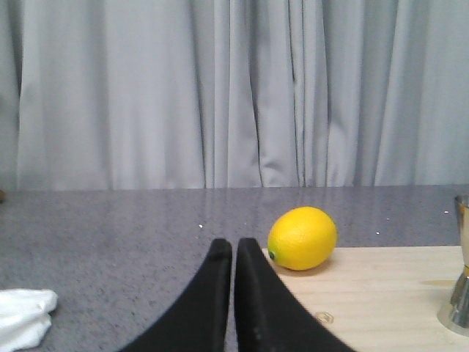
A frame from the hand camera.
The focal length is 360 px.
In this photo, the way the jigger located at (453, 314) must go, left or right, to reach the yellow lemon located at (302, 242) is left.
To place the wooden board located at (378, 297) at the jigger located at (453, 314), the robot would have to move it horizontally to the right in the image.
The vertical direction in the picture that takes the yellow lemon located at (302, 242) to the jigger located at (453, 314) is down.
The way the wooden board located at (378, 297) must go, vertically in the frame, to land at the yellow lemon located at (302, 242) is up.
